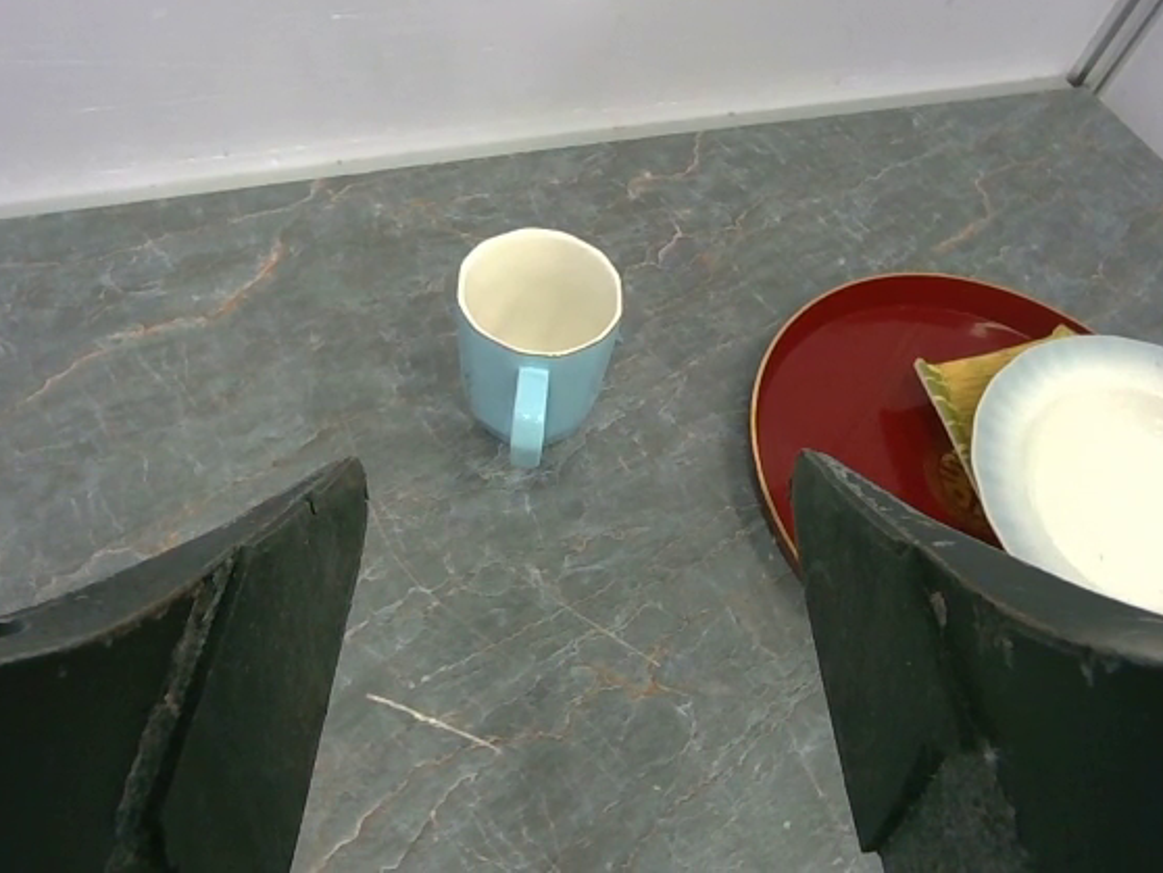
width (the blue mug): 8 centimetres
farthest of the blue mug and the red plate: the red plate
